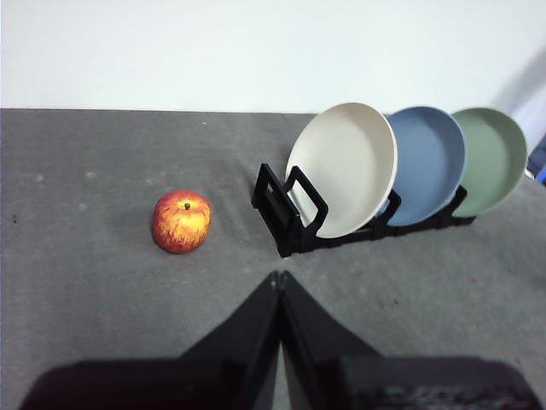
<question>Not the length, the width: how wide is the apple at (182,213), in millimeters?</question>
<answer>68 mm, roughly.</answer>
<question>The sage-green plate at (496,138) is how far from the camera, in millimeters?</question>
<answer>Estimated at 681 mm.</answer>
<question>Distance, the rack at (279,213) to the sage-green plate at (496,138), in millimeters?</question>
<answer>Estimated: 422 mm.</answer>
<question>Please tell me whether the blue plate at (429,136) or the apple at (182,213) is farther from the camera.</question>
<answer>The blue plate is farther.</answer>
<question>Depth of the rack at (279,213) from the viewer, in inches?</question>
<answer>Its depth is about 21.5 in.</answer>
